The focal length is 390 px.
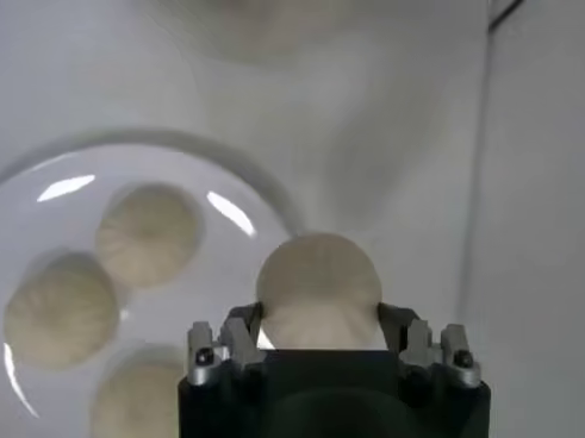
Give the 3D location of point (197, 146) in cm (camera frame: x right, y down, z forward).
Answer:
(-9.9, -7.5, 40.9)

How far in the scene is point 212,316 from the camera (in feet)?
1.316

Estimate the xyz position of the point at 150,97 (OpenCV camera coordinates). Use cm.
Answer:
(-14.4, -12.4, 40.0)

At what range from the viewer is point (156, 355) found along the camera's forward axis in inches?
15.29

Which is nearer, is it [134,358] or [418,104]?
[134,358]

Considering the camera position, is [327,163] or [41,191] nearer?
[41,191]

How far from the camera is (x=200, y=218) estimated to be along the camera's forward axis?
405 mm

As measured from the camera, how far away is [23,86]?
375mm

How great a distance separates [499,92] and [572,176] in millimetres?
156

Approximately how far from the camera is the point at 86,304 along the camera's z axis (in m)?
0.376

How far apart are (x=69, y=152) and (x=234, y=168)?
0.158 meters

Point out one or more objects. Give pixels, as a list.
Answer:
- bun (318, 292)

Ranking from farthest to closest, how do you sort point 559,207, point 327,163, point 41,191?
point 327,163 → point 41,191 → point 559,207

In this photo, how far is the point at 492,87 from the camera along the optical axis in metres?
0.443

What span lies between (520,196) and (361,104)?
0.200 meters

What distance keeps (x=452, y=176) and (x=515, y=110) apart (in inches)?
4.19

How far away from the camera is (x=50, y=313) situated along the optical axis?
0.369 m

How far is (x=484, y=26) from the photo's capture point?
1.643ft
